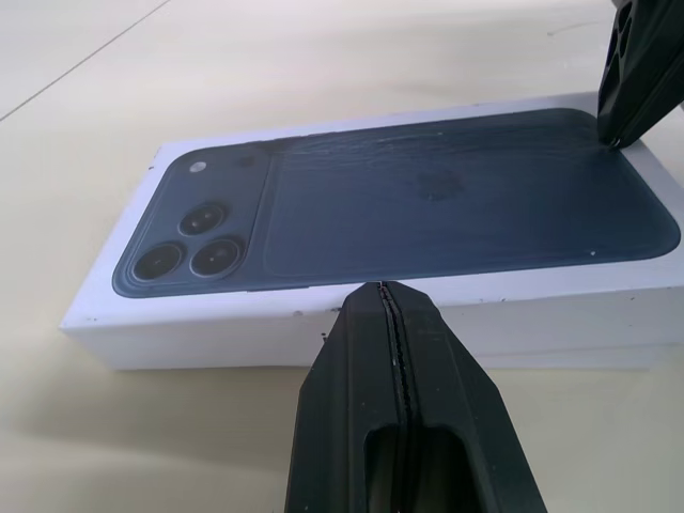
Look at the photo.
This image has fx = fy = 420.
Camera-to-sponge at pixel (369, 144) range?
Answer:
There isn't a sponge in this view.
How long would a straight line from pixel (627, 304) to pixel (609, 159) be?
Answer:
around 2 inches
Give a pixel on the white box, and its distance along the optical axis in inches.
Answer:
(577, 359), 4 inches
